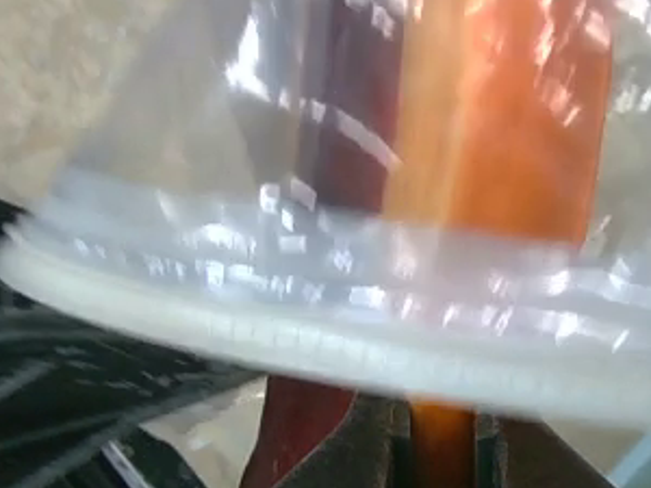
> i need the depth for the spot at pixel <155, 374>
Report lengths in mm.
The spot at pixel <155, 374> is at a depth of 133 millimetres.
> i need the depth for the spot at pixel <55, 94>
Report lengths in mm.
The spot at pixel <55, 94> is at a depth of 438 millimetres.
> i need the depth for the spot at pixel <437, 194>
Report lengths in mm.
The spot at pixel <437, 194> is at a depth of 106 millimetres.
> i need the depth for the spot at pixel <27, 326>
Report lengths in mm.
The spot at pixel <27, 326> is at a depth of 117 millimetres.
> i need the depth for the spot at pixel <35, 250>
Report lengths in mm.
The spot at pixel <35, 250> is at a depth of 121 millimetres.
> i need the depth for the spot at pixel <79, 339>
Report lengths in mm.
The spot at pixel <79, 339> is at a depth of 122 millimetres.
